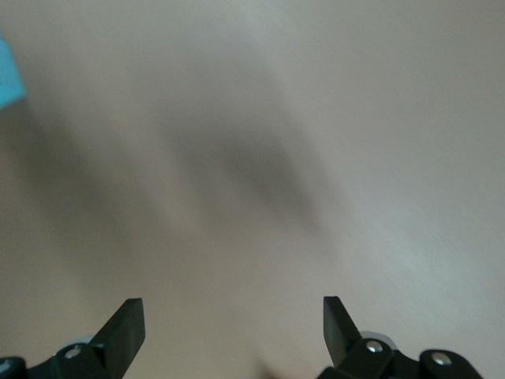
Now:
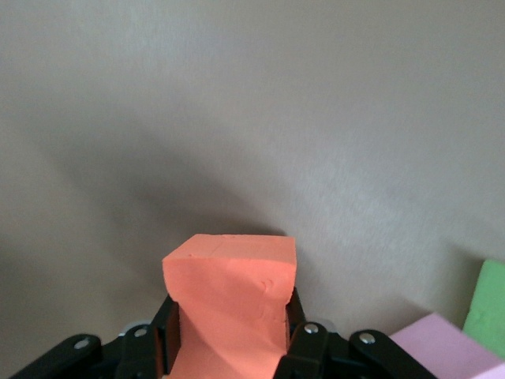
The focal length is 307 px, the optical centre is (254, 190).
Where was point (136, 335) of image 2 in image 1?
on the gripper
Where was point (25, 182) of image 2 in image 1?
[196, 275]
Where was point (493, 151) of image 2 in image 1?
out of view
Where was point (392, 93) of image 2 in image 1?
[492, 321]
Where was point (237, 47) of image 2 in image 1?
[380, 241]
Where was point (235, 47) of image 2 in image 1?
[379, 240]
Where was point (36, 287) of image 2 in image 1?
[183, 346]
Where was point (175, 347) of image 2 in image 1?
on the gripper
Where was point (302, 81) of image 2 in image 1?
[421, 285]
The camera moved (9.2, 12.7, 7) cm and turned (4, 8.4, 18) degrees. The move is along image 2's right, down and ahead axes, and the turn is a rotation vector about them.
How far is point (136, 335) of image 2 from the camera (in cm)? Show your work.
In image 1: it moves with the camera, so can't triangulate
Estimated depth ≈ 11.3 cm
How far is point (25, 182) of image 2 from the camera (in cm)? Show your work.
In image 1: (196, 275)
Lens distortion: small
Without the rotation = (196, 275) rotated by (-4, -8.4, -18) degrees = (181, 324)
Parallax in x = 181 - 25 = 156 px
Pixels from centre = 181 - 254 = -73 px
Depth = (focal length * move right - pixels from centre * move ahead) / parallax = (307 * 9.2 - (-73) * 7) / 156 = (2824.4 - (-511)) / 156 = 3335.4 / 156 = 21.4 cm
